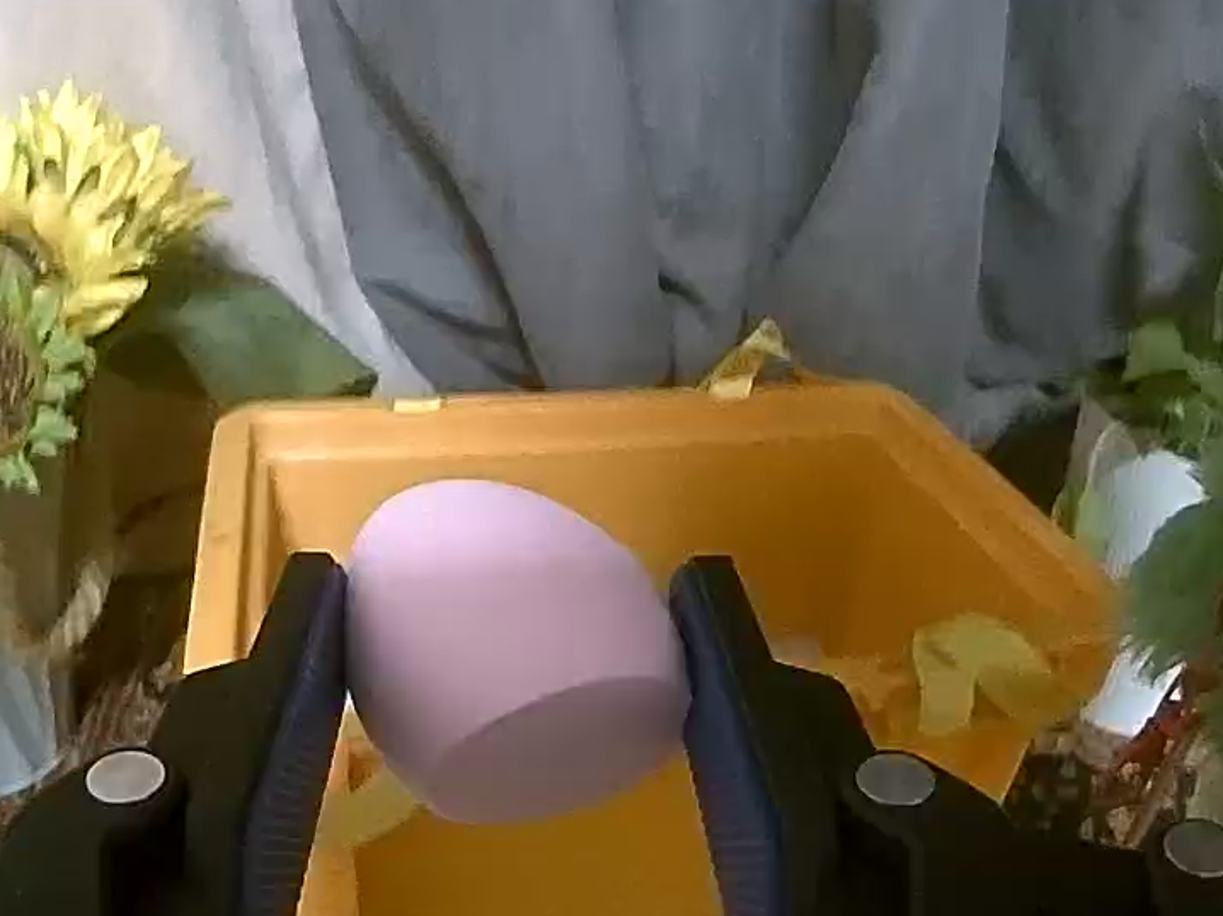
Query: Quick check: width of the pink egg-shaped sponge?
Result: I'd put it at 0.035 meters.
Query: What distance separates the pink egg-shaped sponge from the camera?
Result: 0.102 meters, roughly.
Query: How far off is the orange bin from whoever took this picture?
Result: 0.450 meters.
